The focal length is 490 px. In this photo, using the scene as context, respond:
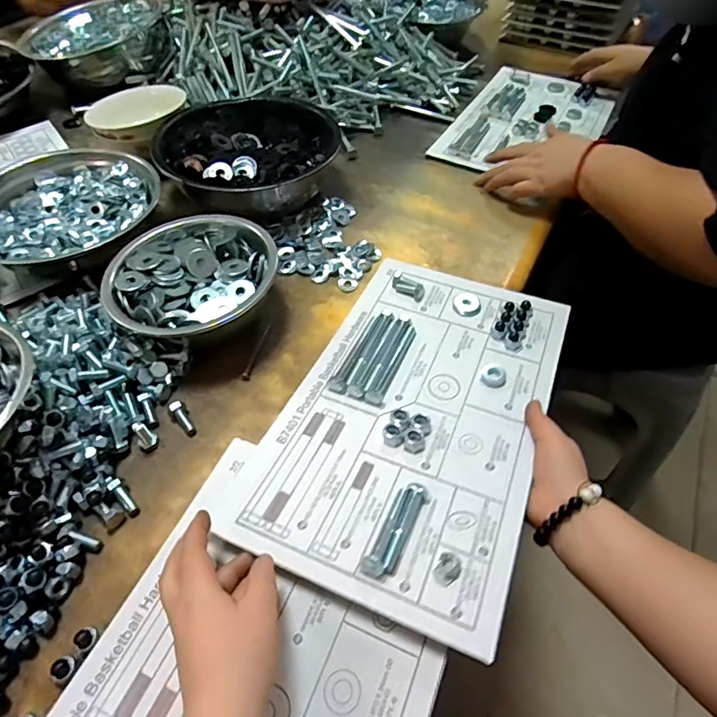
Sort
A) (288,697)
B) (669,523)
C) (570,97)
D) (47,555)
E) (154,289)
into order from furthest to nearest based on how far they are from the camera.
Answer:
(669,523) → (570,97) → (154,289) → (47,555) → (288,697)

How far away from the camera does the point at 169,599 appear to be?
1.017ft

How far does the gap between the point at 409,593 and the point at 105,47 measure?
0.983 m

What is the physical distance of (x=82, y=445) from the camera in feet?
1.355

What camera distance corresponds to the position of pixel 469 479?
0.409 meters

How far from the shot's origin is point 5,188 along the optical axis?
622mm

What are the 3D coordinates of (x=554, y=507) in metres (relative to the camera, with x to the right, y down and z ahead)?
(0.154, 0.117, 0.382)

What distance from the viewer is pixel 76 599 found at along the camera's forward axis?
1.214 feet

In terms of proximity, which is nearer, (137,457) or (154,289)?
(137,457)

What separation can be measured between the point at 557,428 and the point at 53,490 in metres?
0.425

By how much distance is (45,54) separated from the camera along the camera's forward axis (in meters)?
0.869

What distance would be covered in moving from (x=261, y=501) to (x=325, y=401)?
0.373 ft

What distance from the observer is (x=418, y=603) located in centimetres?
33.8

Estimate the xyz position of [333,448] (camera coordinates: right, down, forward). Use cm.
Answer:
(-2.2, 7.9, 43.0)

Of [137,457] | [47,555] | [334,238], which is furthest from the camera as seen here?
[334,238]

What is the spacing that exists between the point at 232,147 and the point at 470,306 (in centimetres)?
39.0

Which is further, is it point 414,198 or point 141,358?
point 414,198

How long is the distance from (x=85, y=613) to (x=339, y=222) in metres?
0.505

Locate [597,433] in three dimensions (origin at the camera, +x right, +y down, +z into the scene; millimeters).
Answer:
(620, 193, 1266)

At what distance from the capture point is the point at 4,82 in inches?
30.04

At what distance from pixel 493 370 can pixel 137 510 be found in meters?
0.349

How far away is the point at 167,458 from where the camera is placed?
0.439 metres

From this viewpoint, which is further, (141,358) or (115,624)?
(141,358)
